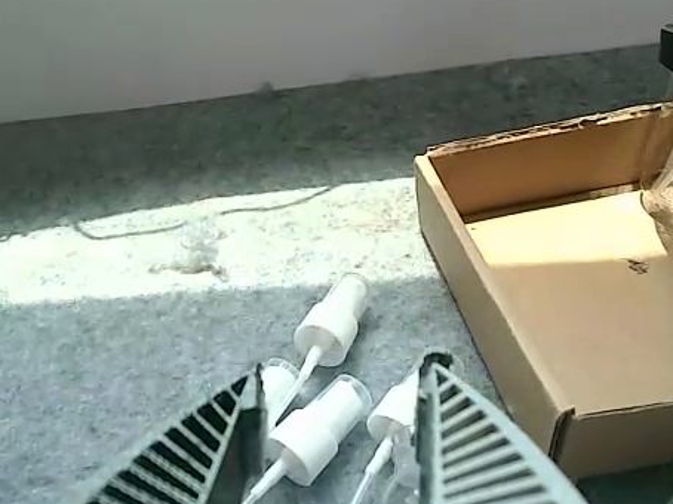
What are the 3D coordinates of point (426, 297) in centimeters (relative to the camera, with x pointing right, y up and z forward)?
(4.0, -2.1, 30.6)

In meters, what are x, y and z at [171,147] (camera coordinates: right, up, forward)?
(-0.105, 0.066, 0.422)

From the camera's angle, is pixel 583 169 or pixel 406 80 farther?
pixel 406 80

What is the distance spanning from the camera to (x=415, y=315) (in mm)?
298

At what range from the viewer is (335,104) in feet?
1.45

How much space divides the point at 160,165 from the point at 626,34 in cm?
31.0

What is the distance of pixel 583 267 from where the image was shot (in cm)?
31.0

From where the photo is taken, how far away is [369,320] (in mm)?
297

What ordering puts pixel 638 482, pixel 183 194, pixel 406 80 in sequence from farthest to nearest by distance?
pixel 406 80 > pixel 183 194 > pixel 638 482

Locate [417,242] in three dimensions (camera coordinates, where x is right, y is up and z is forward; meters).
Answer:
(0.040, 0.005, 0.335)

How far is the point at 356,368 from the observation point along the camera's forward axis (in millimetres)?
278

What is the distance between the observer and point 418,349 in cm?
28.4

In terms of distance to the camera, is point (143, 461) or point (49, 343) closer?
point (143, 461)

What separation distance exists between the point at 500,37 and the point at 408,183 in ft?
0.48

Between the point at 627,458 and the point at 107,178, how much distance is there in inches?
12.35

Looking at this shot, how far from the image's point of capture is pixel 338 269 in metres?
0.33

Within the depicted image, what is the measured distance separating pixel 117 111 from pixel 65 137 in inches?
1.62

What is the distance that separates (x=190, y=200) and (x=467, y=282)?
17.5 centimetres

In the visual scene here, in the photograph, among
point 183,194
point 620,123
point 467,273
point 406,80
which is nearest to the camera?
point 467,273

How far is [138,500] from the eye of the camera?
0.306ft

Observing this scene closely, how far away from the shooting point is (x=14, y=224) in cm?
37.5

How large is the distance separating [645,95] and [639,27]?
0.07 meters

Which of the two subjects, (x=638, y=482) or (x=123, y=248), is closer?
(x=638, y=482)
